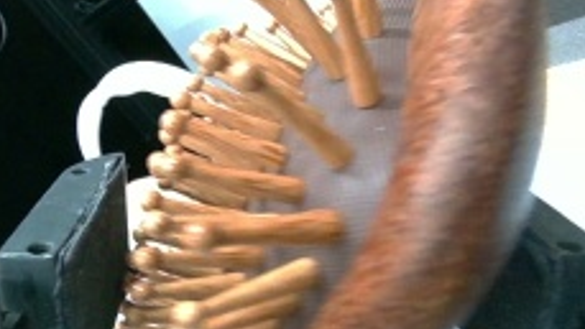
What's the distance to the spot at pixel <159, 325> from the camera position? Report lengths in millimeters. Approx. 78 mm
What depth does the camera see the brush at <443, 149> at? Report lengths in millimeters. Approx. 55 mm
Could you estimate how far the spot at pixel <39, 21> is from the camera? Report lengths in millimeters. Approx. 1354 mm
Less than 2000 mm from the camera: is that where the spot at pixel <21, 93> is? Yes or no? Yes
Can you tell me which is farther away, the spot at pixel <57, 167> or the spot at pixel <83, 241>? The spot at pixel <57, 167>
What depth does the camera see the spot at pixel <200, 133> at? Report lengths in millimeters. Approx. 83 mm
What's the distance to the spot at pixel <570, 167> from the camera position? Report lengths in millimeters. Approx. 251 mm
